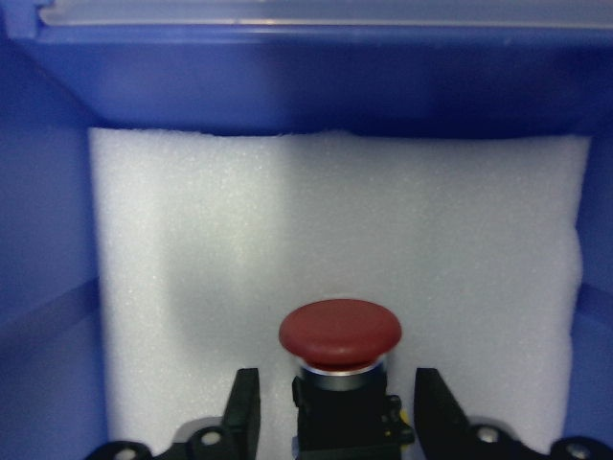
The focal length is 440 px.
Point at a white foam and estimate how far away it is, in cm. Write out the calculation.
Position in the image: (228, 232)
Opposite edges: (104, 292), (574, 300)
Span in pixels = sqrt((574 - 104)^2 + (300 - 292)^2) = 470 px
Real span ≈ 16.9 cm
Distance = focal length * real span / span in pixels = 440 * 16.9 / 470 = 15.8 cm
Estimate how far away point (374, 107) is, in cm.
14.1
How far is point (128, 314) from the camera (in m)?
0.160
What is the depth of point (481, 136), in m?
0.156
